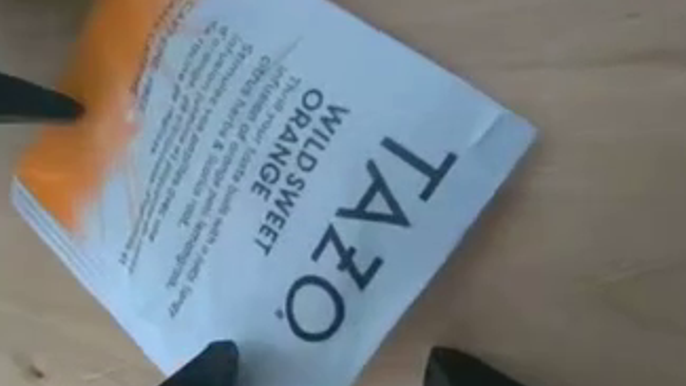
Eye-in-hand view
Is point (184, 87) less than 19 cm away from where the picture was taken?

yep

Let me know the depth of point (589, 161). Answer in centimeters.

approx. 8.6 cm

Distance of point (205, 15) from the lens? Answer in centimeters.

approx. 10.8 cm

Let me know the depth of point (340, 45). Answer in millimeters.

approx. 99 mm

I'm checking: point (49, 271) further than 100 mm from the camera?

yep

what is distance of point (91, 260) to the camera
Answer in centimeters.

approx. 12.2 cm

